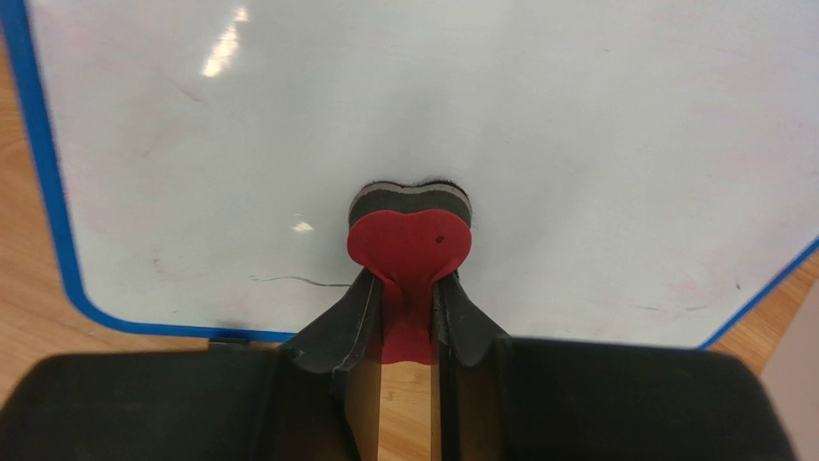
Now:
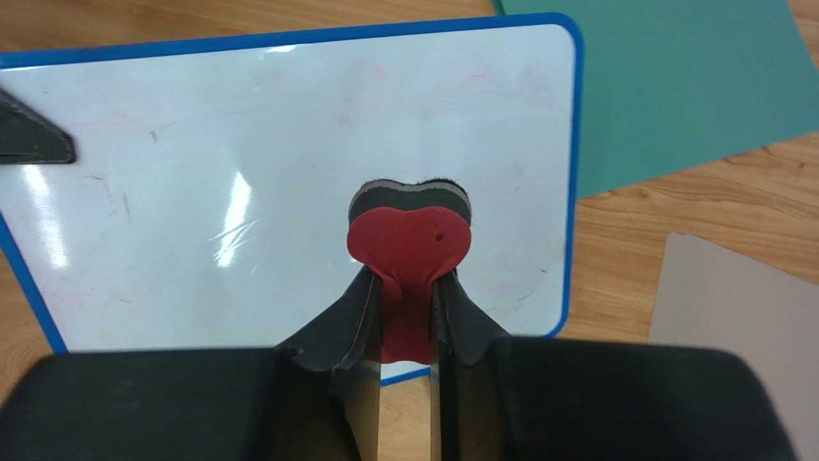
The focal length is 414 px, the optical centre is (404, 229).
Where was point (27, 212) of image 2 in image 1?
out of view
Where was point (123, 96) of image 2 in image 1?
out of view
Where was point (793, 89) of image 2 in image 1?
out of view
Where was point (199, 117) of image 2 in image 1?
out of view
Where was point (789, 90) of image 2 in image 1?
out of view
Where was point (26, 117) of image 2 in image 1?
moved
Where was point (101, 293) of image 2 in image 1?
[144, 73]
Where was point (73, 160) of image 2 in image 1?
moved
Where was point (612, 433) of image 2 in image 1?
on the gripper
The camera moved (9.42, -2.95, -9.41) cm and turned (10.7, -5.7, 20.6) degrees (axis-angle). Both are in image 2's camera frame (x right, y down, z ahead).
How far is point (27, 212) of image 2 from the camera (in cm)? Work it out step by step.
Match in image 1: out of view, so can't triangulate
Depth ~ 20.0 cm
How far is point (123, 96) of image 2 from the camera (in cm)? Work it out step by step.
Match in image 1: out of view, so can't triangulate
Depth ~ 17.9 cm
